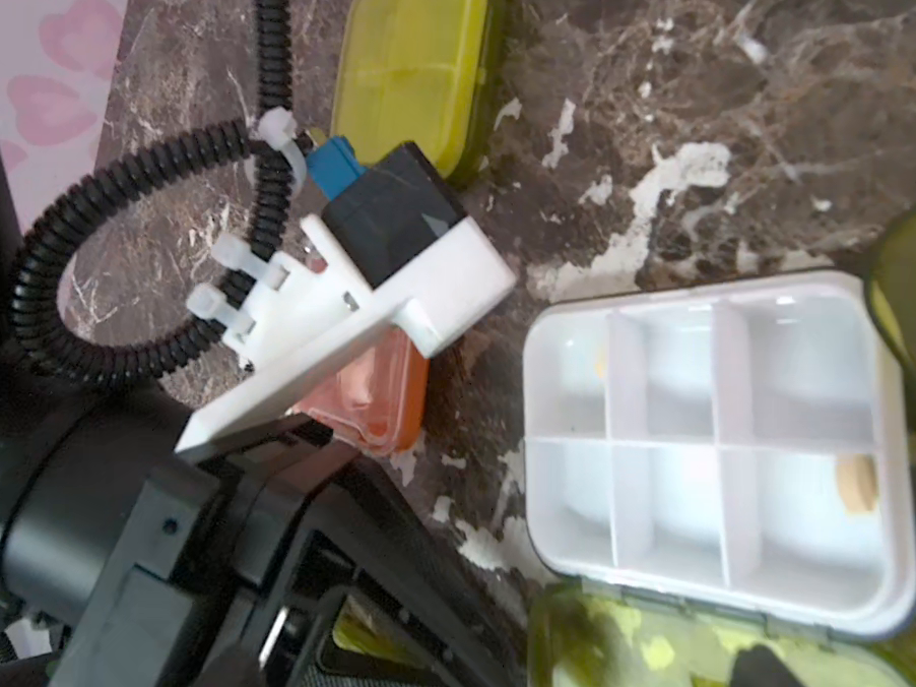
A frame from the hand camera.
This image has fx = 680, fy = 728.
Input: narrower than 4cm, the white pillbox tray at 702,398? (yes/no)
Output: no
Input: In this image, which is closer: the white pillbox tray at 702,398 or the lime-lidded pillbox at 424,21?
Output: The white pillbox tray, I think.
